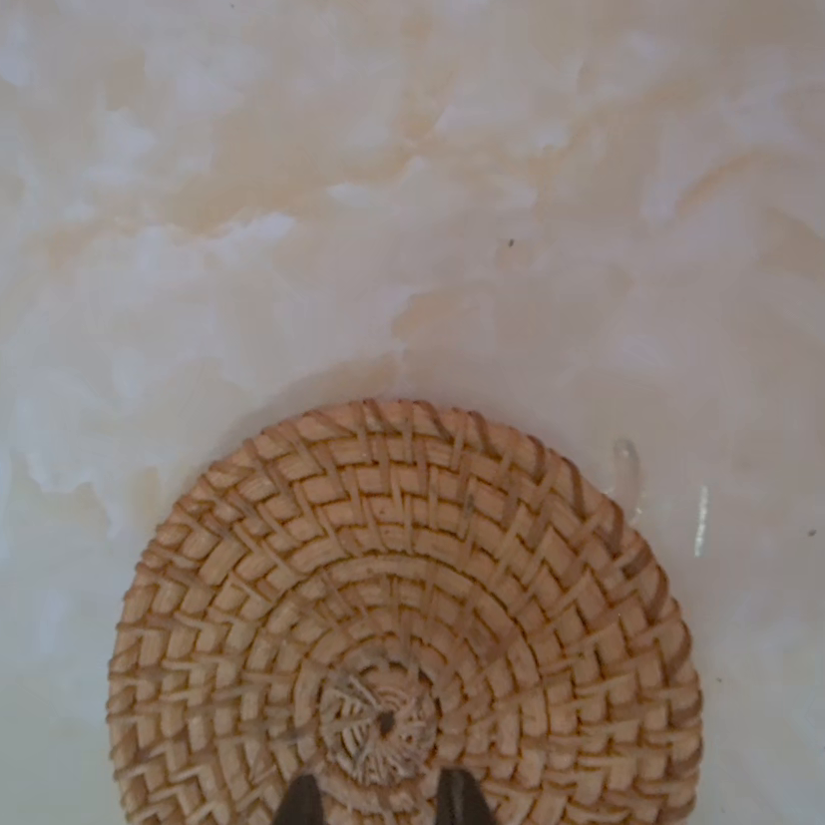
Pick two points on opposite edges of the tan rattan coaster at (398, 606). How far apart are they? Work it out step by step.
Physical size ≈ 10.6 cm
Opposite edges: (129, 820), (674, 600)
Size in pixels = sqrt((674 - 129)^2 + (820 - 600)^2) = 588 px
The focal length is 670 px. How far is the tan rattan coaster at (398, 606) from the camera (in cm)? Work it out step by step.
Distance from the camera = focal length * physical size / size in pixels = 670 * 10.6 / 588 = 12.1 cm
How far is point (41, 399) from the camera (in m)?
0.135
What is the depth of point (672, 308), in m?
0.124
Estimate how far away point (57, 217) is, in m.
0.136
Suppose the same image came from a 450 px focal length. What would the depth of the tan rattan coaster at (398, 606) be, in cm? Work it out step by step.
Distance from the camera = focal length * physical size / size in pixels = 450 * 10.6 / 588 = 8.1 cm
